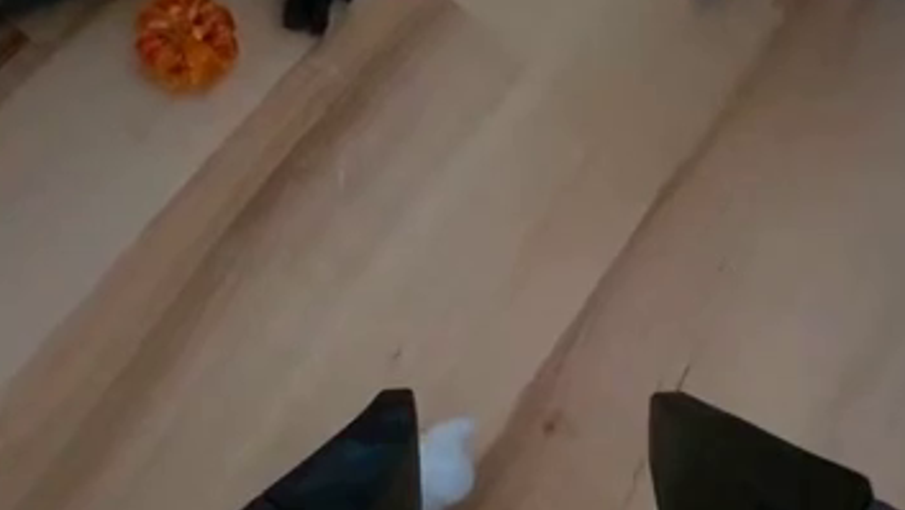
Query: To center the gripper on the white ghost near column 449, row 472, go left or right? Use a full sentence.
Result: To line up with the white ghost near column 449, row 472, the gripper must shift left.
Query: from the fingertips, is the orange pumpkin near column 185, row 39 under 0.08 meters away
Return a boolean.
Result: false
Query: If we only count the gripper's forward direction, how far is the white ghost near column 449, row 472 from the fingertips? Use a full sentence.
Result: The forward offset of the white ghost near column 449, row 472 from the gripper's fingertips along the gripper's pointing direction is 0.059 meters.
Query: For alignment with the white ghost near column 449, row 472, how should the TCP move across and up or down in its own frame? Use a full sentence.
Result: The alignment correction needed for the white ghost near column 449, row 472 in the gripper frame is 0.016 meters to the left and 0.043 meters down.
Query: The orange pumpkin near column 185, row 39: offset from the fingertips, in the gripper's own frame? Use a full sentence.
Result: In the end effector's own frame, reaching the orange pumpkin near column 185, row 39 takes a move of 0.078 meters to the left, 0.045 meters up and 0.103 meters forward.
